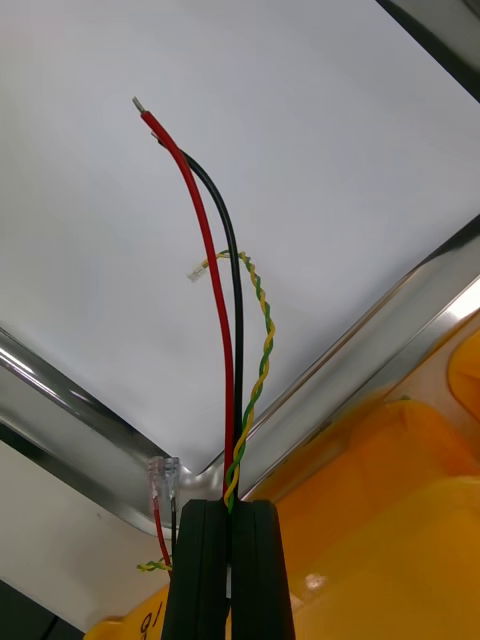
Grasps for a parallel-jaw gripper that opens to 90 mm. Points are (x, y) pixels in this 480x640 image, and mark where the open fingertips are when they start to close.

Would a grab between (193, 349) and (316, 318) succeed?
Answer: No

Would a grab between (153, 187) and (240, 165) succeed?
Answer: Yes

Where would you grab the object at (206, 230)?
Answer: [[180, 231], [234, 193]]

